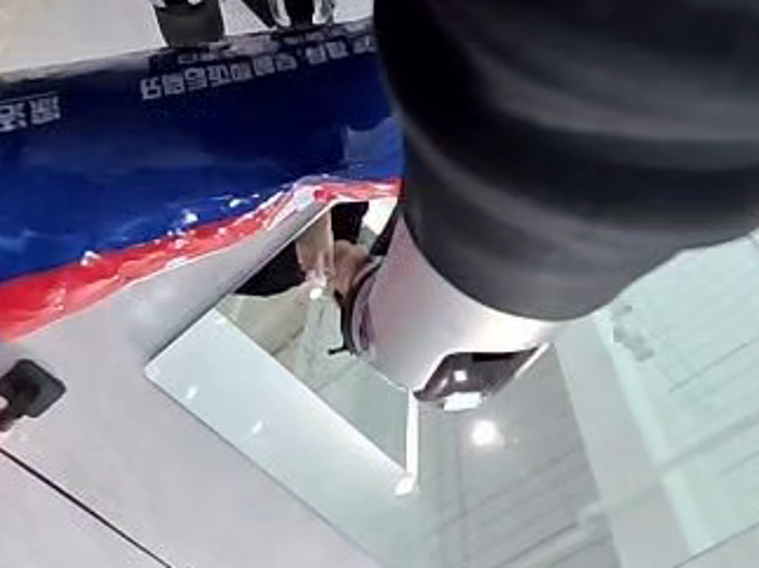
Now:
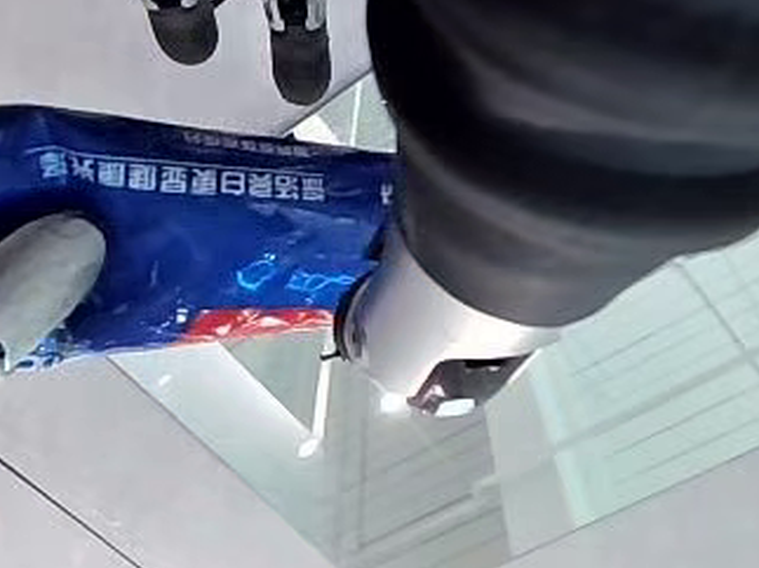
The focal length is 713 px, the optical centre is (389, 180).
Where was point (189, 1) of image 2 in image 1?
on the gripper
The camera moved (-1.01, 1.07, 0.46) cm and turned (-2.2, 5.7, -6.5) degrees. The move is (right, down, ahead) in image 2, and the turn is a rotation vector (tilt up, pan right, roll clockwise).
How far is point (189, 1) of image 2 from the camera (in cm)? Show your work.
Same point in image 1: it moves with the camera, so can't triangulate
Estimated depth ~ 18.5 cm
